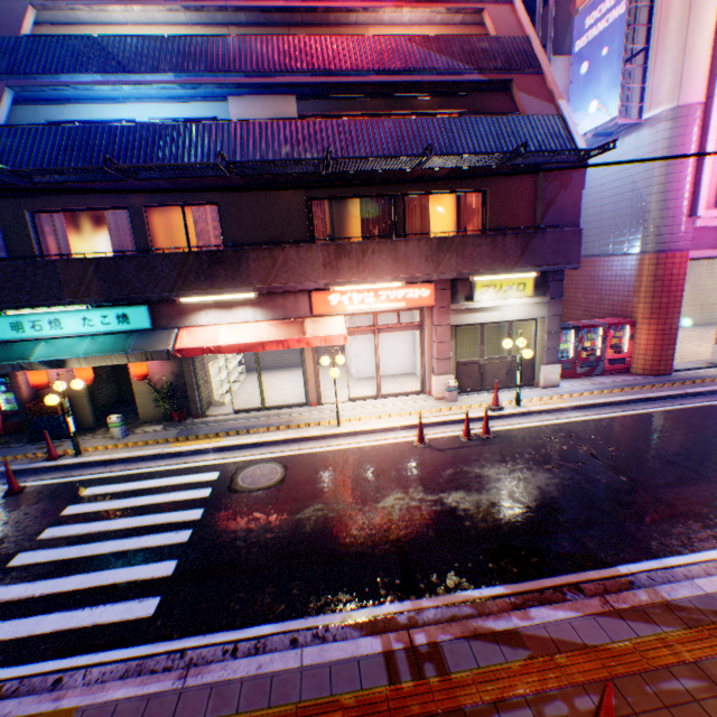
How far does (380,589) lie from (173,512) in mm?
4887

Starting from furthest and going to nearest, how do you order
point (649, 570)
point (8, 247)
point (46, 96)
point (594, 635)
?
point (46, 96) > point (8, 247) > point (649, 570) > point (594, 635)

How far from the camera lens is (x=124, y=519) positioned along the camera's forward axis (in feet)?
25.1

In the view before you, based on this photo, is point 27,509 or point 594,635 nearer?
point 594,635

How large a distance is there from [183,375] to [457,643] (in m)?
11.0

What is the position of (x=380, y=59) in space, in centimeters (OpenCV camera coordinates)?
(70, -954, 1145)

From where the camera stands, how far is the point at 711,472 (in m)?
7.88

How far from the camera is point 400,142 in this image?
10273 mm

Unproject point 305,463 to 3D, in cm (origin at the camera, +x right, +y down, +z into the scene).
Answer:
(-140, 275, 941)

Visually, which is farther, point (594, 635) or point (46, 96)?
point (46, 96)

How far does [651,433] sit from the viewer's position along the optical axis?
32.0ft

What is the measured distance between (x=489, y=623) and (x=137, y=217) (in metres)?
12.7

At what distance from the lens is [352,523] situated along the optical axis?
7.03 meters

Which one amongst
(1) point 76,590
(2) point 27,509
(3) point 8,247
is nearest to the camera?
(1) point 76,590

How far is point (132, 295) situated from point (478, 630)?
10.7 meters

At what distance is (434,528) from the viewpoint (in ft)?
22.2

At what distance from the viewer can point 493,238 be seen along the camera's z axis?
10.7 metres

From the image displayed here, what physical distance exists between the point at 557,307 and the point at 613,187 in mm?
5935

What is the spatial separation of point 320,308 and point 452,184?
5.79 metres

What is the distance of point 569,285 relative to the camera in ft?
55.3

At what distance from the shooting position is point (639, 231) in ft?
42.8

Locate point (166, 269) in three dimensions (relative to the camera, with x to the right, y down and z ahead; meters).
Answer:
(-5.25, -2.44, 9.80)

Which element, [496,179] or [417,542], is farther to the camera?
[496,179]
